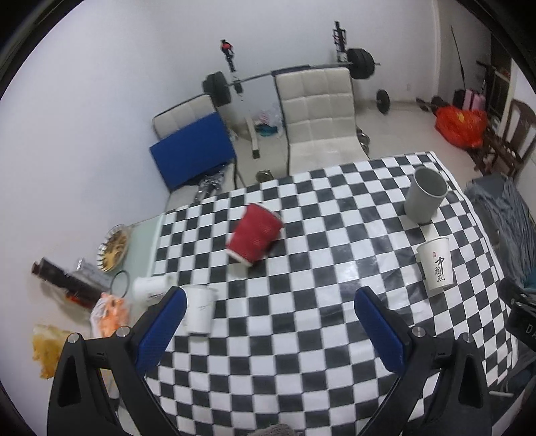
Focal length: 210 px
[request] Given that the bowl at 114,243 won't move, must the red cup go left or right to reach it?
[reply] left
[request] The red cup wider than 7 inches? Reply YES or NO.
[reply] NO
